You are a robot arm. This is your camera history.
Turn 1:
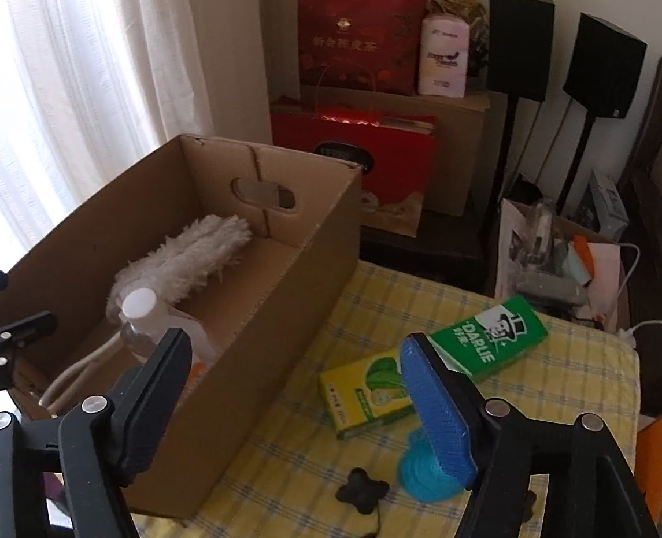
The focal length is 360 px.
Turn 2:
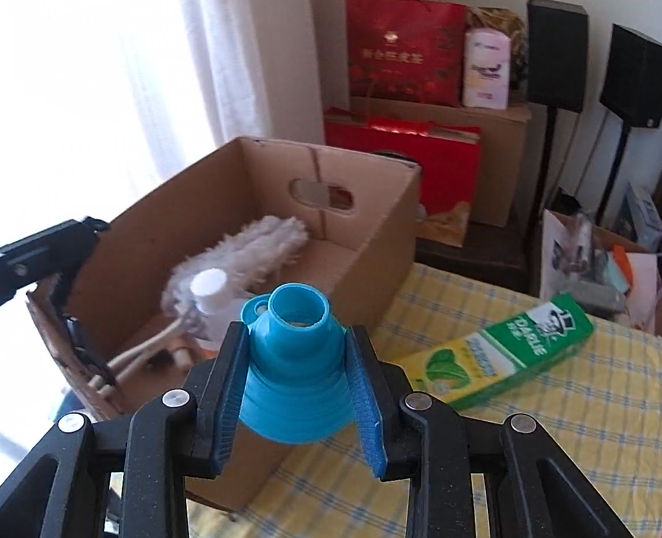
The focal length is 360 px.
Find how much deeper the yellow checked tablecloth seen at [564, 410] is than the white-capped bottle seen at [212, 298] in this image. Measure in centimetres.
4 cm
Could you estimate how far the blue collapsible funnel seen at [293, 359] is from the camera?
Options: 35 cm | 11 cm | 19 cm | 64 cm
11 cm
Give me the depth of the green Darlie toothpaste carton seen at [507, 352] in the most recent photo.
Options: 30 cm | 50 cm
30 cm
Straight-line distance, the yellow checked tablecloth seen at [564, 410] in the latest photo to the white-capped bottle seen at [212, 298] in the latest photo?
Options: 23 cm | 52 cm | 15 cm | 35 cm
35 cm
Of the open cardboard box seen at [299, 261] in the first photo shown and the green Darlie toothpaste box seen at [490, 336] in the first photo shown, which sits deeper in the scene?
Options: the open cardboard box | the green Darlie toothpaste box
the green Darlie toothpaste box
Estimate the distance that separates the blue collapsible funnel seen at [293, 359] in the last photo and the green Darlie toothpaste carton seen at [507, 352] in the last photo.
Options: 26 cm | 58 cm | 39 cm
26 cm
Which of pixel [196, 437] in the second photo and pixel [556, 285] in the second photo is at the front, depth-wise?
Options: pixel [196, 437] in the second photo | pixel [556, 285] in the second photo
pixel [196, 437] in the second photo
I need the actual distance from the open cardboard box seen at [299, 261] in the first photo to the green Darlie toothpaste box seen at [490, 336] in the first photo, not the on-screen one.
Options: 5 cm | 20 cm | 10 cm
20 cm
